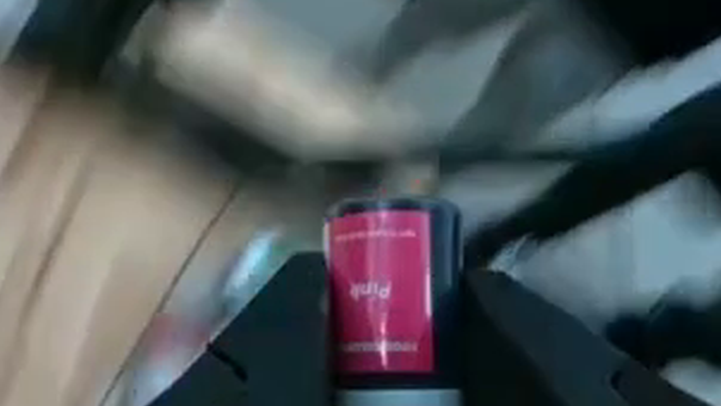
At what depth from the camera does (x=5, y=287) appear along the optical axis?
452 mm

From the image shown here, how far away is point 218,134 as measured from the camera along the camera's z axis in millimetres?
604

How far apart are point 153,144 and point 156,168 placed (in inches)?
0.77

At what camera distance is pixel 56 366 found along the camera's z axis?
0.45 m

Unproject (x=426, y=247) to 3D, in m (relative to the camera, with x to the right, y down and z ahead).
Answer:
(0.008, 0.005, 0.091)

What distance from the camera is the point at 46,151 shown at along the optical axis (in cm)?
50.8

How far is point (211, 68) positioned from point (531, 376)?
1.944ft

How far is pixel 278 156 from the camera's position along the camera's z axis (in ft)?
2.08

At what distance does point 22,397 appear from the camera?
432mm

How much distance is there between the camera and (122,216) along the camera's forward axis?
20.69 inches

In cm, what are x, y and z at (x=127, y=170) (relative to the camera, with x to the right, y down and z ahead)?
(-16.6, -2.3, 54.4)

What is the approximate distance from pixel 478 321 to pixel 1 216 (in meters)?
0.45

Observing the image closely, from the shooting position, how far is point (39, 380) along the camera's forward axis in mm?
442

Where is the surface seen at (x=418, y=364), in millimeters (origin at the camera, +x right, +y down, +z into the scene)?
(6, 18, 88)

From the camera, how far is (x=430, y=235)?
9.1cm
